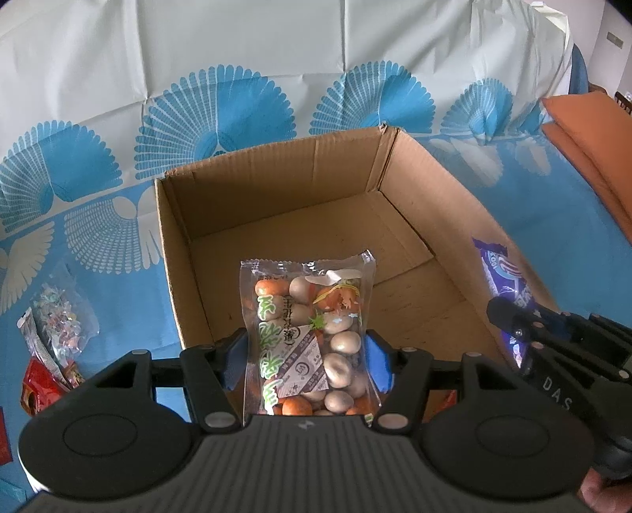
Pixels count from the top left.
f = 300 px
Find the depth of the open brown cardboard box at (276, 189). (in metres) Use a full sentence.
The distance from the camera to the open brown cardboard box at (276, 189) is 0.331 metres.
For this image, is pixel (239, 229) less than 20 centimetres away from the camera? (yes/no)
no
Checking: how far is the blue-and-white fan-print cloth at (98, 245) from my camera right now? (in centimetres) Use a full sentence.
The blue-and-white fan-print cloth at (98, 245) appears at a camera distance of 35.6 centimetres.
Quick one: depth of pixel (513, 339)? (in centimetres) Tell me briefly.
Pixel (513, 339) is at a depth of 15.8 centimetres.
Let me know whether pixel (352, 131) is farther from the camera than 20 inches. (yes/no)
no
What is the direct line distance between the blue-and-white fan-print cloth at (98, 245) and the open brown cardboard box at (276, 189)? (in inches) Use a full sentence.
Measured point to point, the blue-and-white fan-print cloth at (98, 245) and the open brown cardboard box at (276, 189) are 11.1 inches apart.
